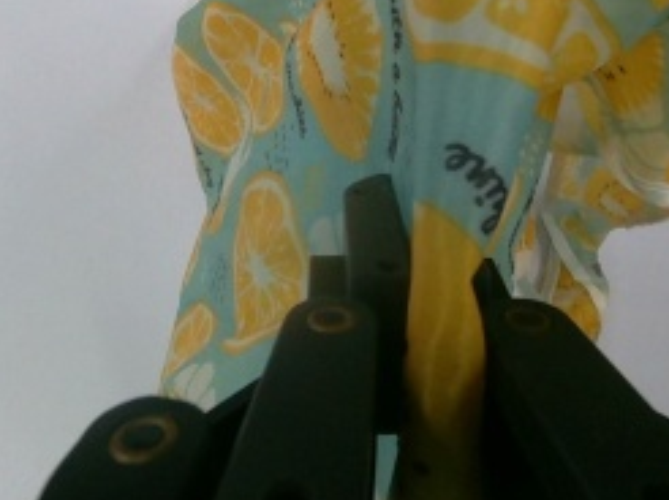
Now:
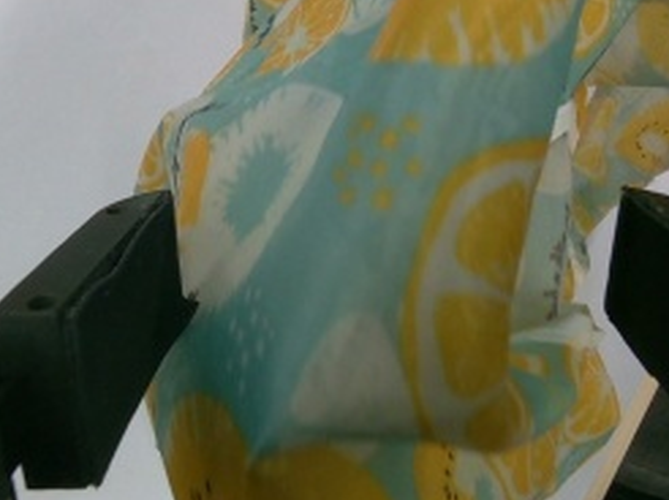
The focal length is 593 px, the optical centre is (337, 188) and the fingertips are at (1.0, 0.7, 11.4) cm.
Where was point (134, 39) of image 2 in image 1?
[90, 206]
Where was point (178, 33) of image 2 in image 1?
[132, 186]
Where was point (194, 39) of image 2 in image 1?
[150, 186]
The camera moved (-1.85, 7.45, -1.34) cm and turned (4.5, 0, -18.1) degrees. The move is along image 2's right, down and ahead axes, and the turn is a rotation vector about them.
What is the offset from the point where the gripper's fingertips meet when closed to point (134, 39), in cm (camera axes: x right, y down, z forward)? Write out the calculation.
Same point in image 1: (90, 206)
Lens distortion: small
With the camera's turn undone = (90, 206) rotated by (-4.5, 0, 18.1) degrees = (89, 174)
Parallax in y = 174 - 39 = 135 px
Pixels from centre = 174 - 188 = -14 px
Depth = (focal length * move down - pixels from centre * move ahead) / parallax = (593 * 7.45 - (-14) * (-1.34)) / 135 = (4417.85 - 18.76) / 135 = 4399.09 / 135 = 32.6 cm
Right of the camera = (x - centre x) * depth / focal length = (134 - 337) * 32.6 / 593 = -11.2 cm
Down from the camera = (y - centre y) * depth / focal length = (39 - 188) * 32.6 / 593 = -8.2 cm
From the fingertips = (right, down, depth) - fingertips = (-11.2, -8.2, 32.6) - (1.0, 0.7, 11.4) = (-12.2, -8.9, 21.2) cm
Is that point where the fingertips would close? no
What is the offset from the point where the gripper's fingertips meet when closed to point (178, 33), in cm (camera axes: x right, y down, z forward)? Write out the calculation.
Same point in image 1: (132, 186)
Lens distortion: small
With the camera's turn undone = (132, 186) rotated by (-4.5, 0, 18.1) degrees = (136, 168)
Parallax in y = 168 - 33 = 135 px
Pixels from centre = 168 - 188 = -20 px
Depth = (focal length * move down - pixels from centre * move ahead) / parallax = (593 * 7.45 - (-20) * (-1.34)) / 135 = (4417.85 - 26.8) / 135 = 4391.05 / 135 = 32.5 cm
Right of the camera = (x - centre x) * depth / focal length = (178 - 337) * 32.5 / 593 = -8.7 cm
Down from the camera = (y - centre y) * depth / focal length = (33 - 188) * 32.5 / 593 = -8.5 cm
From the fingertips = (right, down, depth) - fingertips = (-8.7, -8.5, 32.5) - (1.0, 0.7, 11.4) = (-9.7, -9.2, 21.1) cm
Is that point where the fingertips would close? no
